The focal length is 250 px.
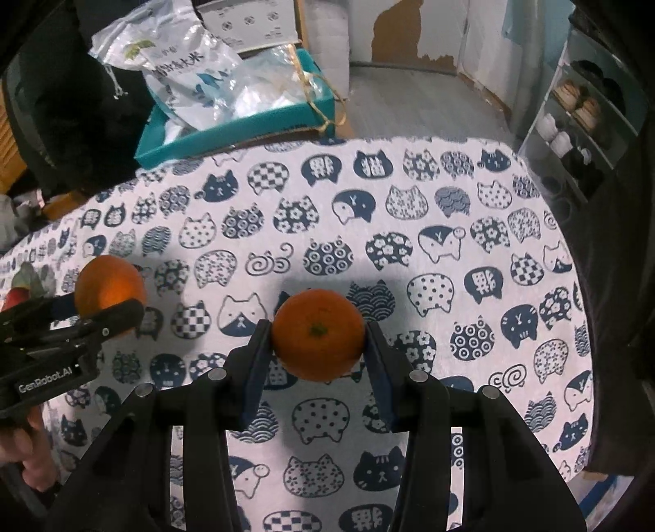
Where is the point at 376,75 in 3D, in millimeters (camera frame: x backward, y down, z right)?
(-1049, -1012, 317)

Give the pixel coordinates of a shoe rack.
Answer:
(581, 119)

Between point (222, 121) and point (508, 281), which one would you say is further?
point (222, 121)

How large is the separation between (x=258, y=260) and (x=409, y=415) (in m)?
0.18

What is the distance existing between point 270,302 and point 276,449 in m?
0.12

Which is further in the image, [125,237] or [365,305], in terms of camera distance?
[125,237]

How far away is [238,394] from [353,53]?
158.5 cm

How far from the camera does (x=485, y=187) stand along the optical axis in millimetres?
215

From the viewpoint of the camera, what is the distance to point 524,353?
0.15 m

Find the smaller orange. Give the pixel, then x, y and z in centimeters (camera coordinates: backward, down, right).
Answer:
(318, 334), at (-9.8, 2.8, 0.1)

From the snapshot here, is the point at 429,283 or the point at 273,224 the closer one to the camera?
the point at 429,283

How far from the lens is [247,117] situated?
0.32 meters

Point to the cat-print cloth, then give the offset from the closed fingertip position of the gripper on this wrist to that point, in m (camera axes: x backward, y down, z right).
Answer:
[430, 229], offset (-0.082, -0.068, 0.102)

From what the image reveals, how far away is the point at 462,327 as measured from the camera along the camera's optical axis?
0.17m

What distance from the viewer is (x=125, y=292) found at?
0.437 feet

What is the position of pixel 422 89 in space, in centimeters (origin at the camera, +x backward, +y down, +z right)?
(-98.0, -89.5, 54.1)

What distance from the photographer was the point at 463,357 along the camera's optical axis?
0.16 metres

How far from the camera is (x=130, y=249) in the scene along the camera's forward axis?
0.22 metres

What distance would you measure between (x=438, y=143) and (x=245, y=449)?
33.9cm

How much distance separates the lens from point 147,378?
17.1 centimetres
